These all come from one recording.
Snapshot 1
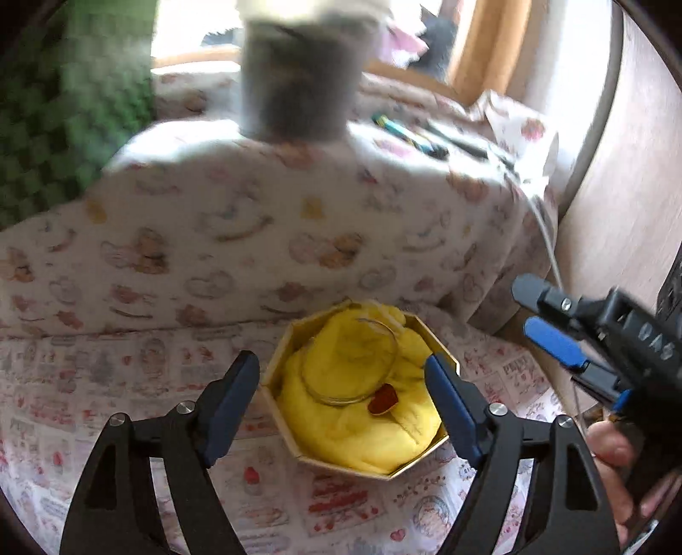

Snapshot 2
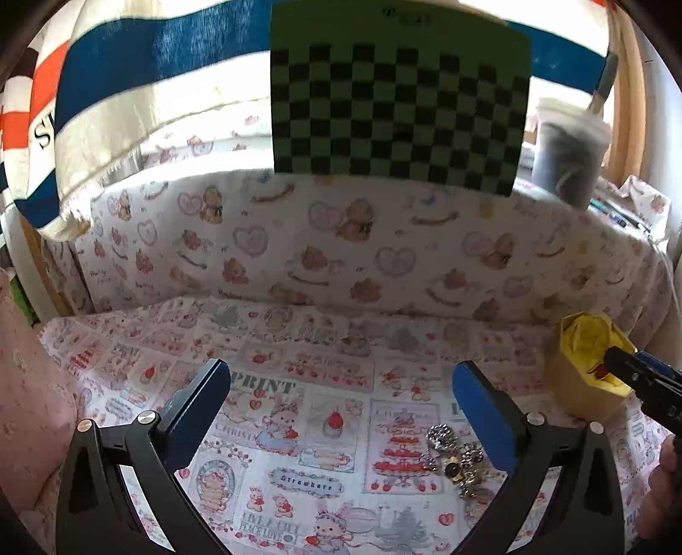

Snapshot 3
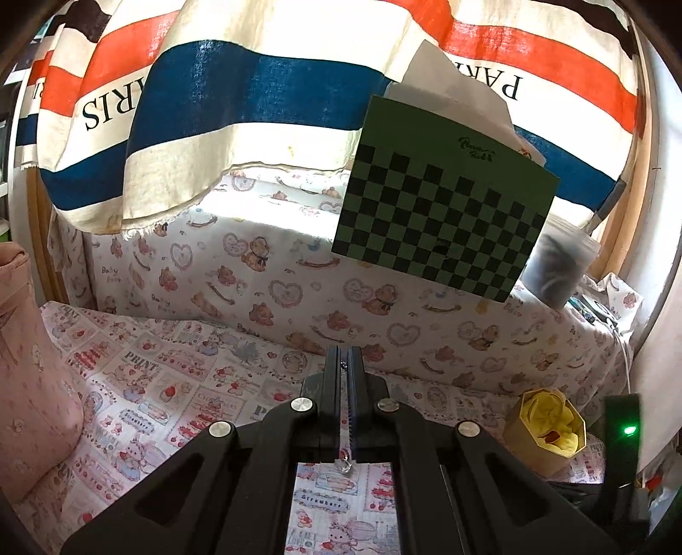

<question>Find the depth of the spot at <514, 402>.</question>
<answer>28.9cm</answer>
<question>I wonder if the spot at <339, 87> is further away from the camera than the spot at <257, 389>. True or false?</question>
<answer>false</answer>
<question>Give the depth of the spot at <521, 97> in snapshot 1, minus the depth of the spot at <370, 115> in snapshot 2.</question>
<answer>7.6cm</answer>
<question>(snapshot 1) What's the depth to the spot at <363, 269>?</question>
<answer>20.5cm</answer>
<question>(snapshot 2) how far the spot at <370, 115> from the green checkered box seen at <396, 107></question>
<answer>1.7cm</answer>
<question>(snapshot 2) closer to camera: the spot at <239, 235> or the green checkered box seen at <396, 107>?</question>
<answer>the green checkered box seen at <396, 107></answer>
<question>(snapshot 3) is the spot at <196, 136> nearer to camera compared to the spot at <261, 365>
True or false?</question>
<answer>true</answer>
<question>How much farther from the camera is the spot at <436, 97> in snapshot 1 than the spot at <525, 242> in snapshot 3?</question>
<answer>3.0cm</answer>
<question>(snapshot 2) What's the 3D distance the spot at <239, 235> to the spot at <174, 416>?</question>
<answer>18.9cm</answer>
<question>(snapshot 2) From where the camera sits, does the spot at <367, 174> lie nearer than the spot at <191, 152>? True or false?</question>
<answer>true</answer>
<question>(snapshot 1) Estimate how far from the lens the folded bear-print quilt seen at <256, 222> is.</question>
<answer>14.4cm</answer>
